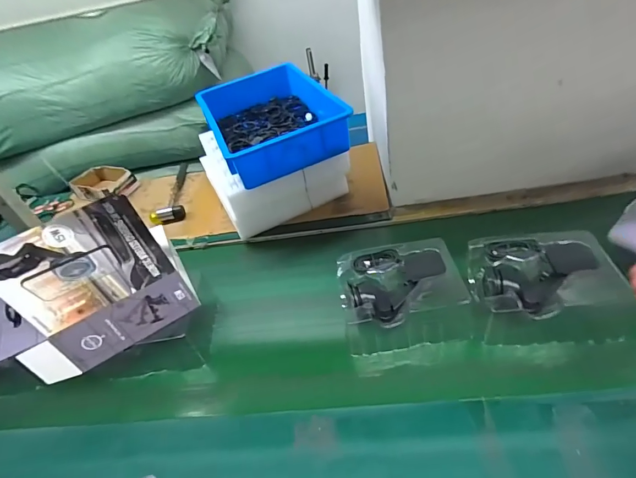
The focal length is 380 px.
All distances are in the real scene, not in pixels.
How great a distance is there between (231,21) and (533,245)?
7.944 ft

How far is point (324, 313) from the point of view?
2.716 feet

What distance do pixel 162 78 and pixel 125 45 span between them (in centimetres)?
18.5

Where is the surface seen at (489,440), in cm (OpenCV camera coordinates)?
(22.5, 26.4, 49.4)

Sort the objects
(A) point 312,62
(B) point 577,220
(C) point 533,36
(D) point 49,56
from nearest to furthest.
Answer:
1. (C) point 533,36
2. (B) point 577,220
3. (D) point 49,56
4. (A) point 312,62

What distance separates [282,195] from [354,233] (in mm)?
205

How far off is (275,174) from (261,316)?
0.979 ft

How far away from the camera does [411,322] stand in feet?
1.950

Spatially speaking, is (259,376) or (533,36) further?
(259,376)

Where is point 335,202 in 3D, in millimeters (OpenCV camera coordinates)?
(42, -86, 904)

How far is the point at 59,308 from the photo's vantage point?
530 millimetres

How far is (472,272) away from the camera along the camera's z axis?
647 millimetres

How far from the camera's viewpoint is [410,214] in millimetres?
863

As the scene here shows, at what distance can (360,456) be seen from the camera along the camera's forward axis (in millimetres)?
531

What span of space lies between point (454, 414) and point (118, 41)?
1837mm

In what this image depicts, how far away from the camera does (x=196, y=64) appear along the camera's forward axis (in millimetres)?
1644

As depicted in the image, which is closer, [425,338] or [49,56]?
[425,338]

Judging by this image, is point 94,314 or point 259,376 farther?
point 259,376

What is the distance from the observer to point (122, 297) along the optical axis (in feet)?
1.840

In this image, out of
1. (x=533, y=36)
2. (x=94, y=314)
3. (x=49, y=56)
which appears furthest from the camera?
(x=49, y=56)

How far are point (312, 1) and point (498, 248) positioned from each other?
226.1cm

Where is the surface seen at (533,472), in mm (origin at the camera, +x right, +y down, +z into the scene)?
(262, 284, 459)

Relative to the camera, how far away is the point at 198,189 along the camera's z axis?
42.66 inches
